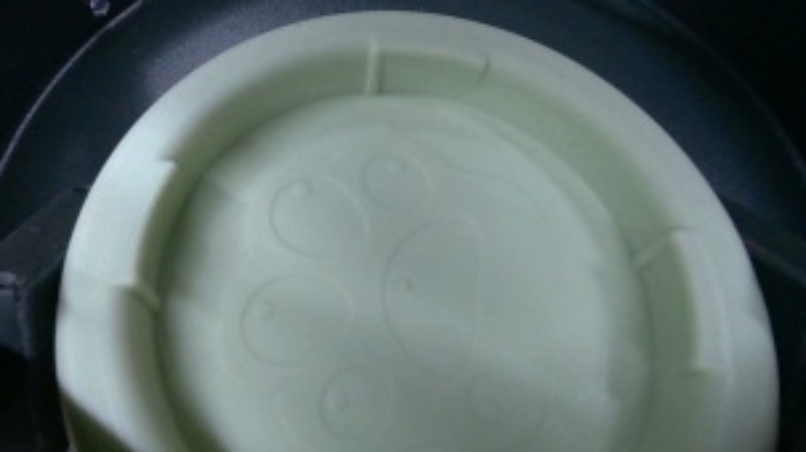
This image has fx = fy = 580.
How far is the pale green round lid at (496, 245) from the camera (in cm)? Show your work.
Physical size: about 8.2 cm
Edges: (73, 245), (740, 245)
Size in pixels = 740 - 73 = 667 px
Distance = focal length * physical size / size in pixels = 580 * 8.2 / 667 = 7.1 cm
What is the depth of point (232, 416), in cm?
6.9
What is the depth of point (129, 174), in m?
0.075
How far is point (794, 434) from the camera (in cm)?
6.6
